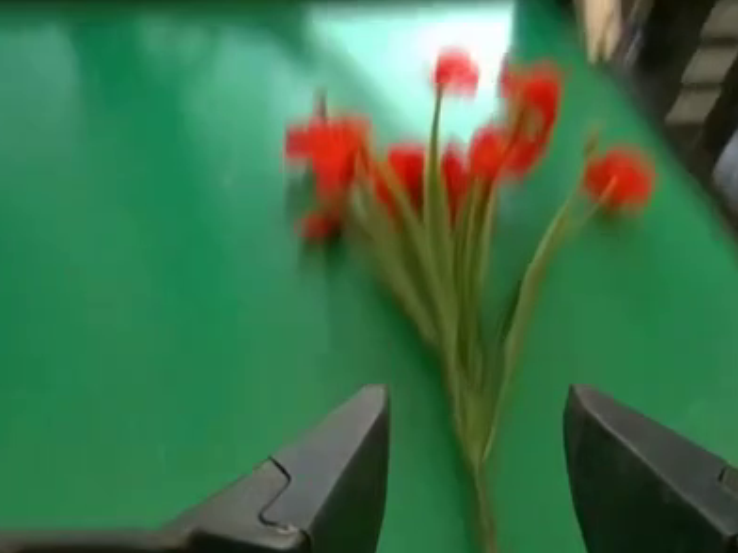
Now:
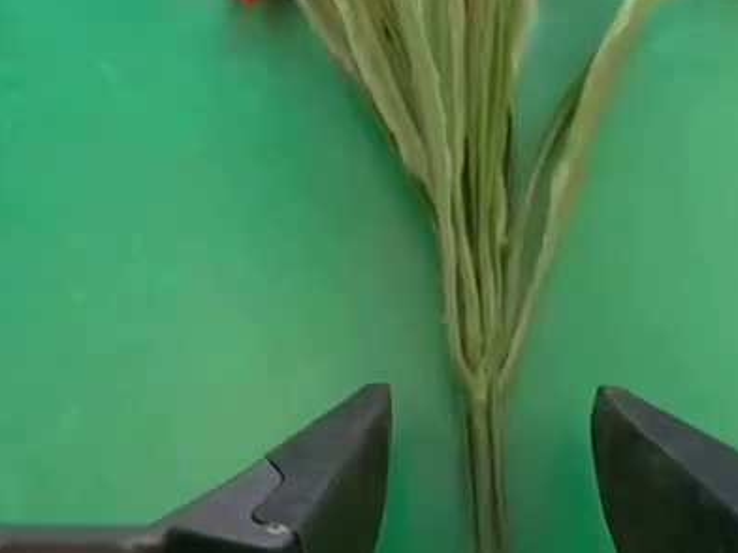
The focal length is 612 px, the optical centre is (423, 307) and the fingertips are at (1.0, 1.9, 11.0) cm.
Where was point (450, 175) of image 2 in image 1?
[451, 338]
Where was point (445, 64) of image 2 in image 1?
[442, 276]
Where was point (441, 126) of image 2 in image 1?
[444, 310]
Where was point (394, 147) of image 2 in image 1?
[415, 328]
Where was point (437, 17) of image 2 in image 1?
[438, 247]
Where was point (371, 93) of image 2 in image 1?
[398, 294]
